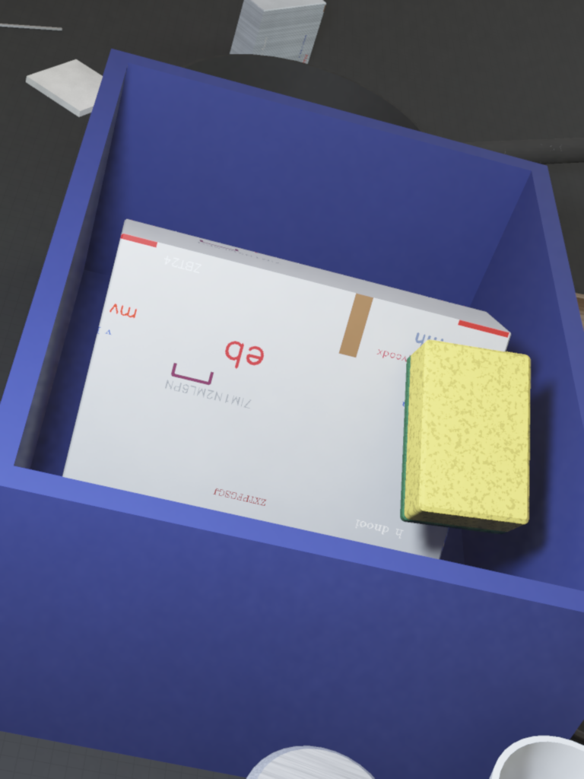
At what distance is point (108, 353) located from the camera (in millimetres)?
686

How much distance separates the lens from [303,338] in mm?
693

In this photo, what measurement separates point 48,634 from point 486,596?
20.0cm

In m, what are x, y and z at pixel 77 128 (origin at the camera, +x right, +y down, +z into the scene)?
(-0.177, -0.216, 1.094)

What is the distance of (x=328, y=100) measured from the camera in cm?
119.8

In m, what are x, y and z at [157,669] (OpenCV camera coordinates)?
(-0.063, 0.131, 0.621)

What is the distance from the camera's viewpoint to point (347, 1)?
1435mm

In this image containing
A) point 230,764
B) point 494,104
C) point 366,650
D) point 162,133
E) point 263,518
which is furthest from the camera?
point 494,104

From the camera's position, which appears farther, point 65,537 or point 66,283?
point 66,283

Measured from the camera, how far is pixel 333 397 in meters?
0.703

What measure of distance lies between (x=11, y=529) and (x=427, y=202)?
442 millimetres

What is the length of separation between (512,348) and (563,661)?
0.902 ft

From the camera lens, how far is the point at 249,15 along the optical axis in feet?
3.986

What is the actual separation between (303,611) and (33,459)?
0.267 meters

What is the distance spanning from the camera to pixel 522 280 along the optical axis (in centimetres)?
84.8

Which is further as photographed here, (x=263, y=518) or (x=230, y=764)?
(x=263, y=518)

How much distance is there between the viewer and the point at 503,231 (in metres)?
0.916
